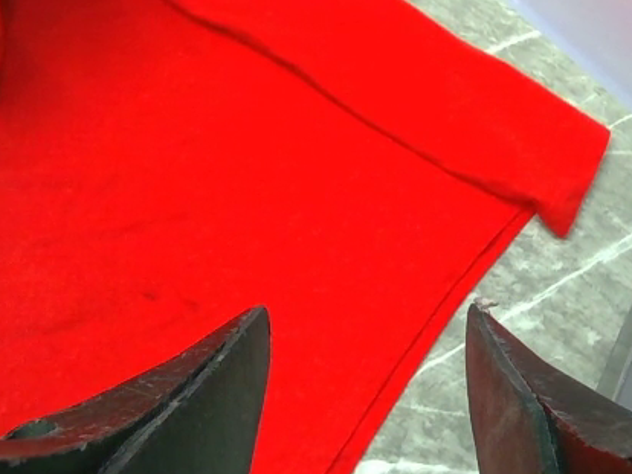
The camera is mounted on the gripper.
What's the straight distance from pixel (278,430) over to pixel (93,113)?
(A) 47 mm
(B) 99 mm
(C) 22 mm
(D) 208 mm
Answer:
(D)
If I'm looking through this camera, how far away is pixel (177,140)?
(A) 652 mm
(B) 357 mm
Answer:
(B)
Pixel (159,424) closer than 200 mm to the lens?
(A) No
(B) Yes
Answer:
(B)
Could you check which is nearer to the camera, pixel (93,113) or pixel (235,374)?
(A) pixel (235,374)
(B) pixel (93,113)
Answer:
(A)
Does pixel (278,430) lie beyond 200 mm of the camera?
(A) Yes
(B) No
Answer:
(A)
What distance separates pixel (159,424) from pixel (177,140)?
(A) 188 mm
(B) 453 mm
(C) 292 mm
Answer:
(C)
